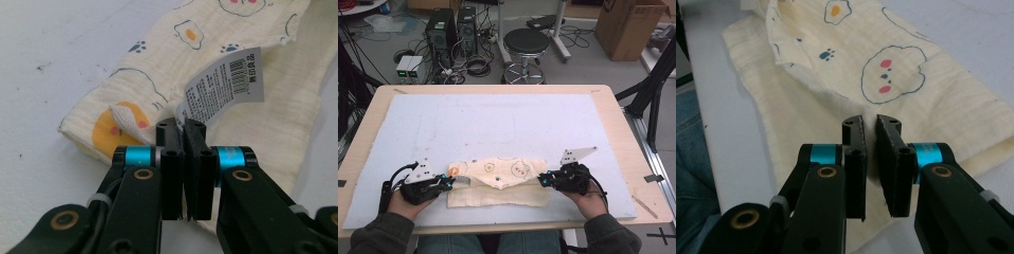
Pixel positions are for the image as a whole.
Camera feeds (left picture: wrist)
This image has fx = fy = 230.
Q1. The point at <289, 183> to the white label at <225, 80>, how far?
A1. 76 millimetres

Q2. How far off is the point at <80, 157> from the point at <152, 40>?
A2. 100 millimetres

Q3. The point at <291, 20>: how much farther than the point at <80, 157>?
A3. 71 millimetres

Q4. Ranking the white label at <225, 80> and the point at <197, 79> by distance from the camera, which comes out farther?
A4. The white label at <225, 80>

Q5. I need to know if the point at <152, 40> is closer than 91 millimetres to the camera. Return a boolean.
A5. False

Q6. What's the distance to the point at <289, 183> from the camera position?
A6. 144 millimetres

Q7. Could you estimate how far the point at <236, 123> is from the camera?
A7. 169 millimetres

